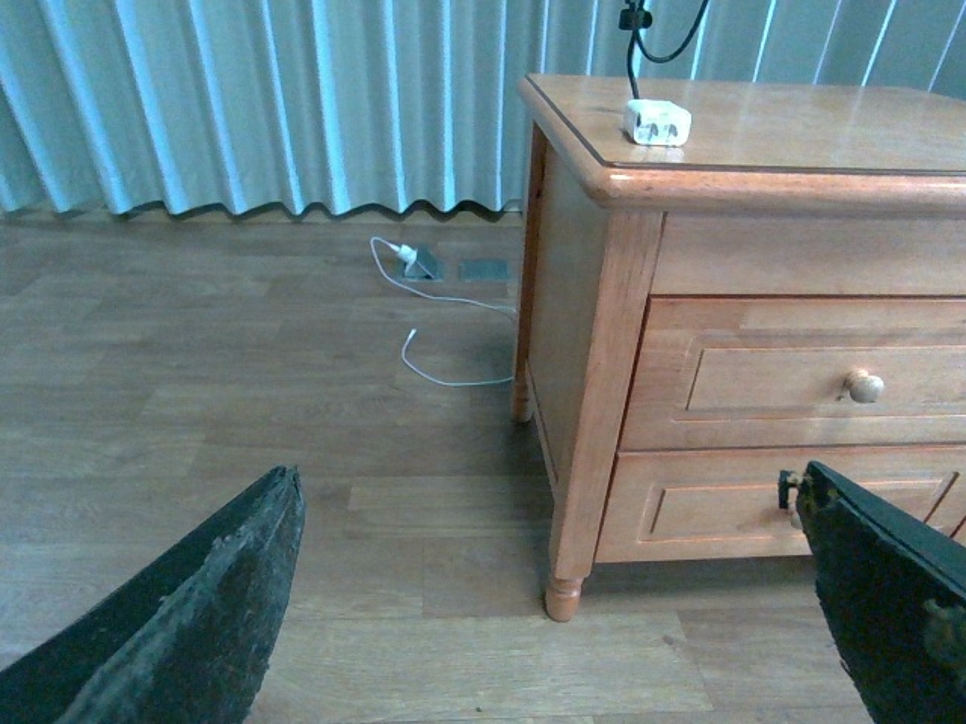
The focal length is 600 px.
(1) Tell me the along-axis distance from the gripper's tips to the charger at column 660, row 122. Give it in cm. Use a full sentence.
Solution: Moving straight along its axis, the tool tip reaches the level of the charger at column 660, row 122 after 35.8 cm.
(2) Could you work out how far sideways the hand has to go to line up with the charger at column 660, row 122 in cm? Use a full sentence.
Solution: To be in line with the charger at column 660, row 122, the fingertips should slide 11.3 cm right.
